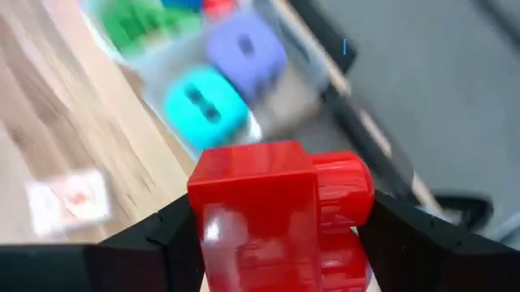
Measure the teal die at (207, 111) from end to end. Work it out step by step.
Real size ≈ 8.8 cm
Opposite edges: (179, 80), (230, 137)
Apparent size = √((230 - 179)² + (137 - 80)²) = 76 px
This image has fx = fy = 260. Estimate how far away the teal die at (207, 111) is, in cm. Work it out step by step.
Distance = focal length × real size / apparent size = 260 × 8.8 / 76 = 30.1 cm
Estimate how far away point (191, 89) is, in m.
0.30
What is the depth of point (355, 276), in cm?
9.1
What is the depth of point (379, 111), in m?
1.29
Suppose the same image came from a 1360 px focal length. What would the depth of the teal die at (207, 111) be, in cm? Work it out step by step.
Distance = focal length × real size / apparent size = 1360 × 8.8 / 76 = 157.5 cm
